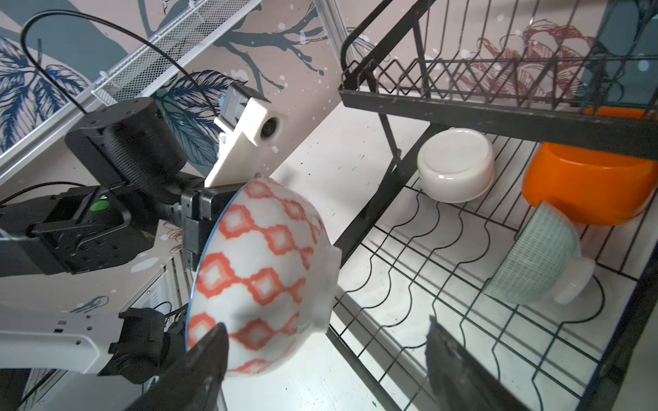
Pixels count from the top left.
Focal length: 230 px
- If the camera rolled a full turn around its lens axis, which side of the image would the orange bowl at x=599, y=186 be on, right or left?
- Right.
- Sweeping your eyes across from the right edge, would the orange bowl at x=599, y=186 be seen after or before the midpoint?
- Before.
